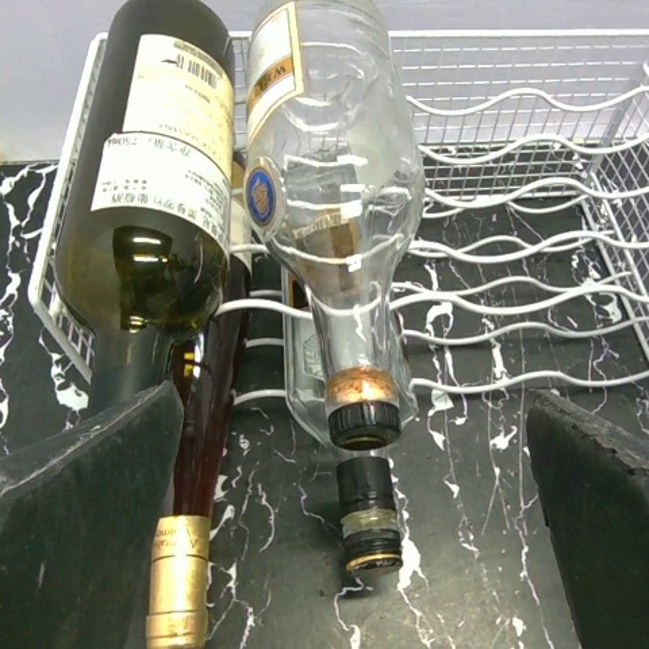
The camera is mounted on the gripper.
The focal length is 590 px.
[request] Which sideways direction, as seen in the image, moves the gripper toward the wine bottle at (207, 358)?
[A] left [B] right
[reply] A
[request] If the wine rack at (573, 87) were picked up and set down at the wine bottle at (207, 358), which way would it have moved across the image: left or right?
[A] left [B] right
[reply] A
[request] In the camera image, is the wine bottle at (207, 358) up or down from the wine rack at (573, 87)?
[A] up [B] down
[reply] B
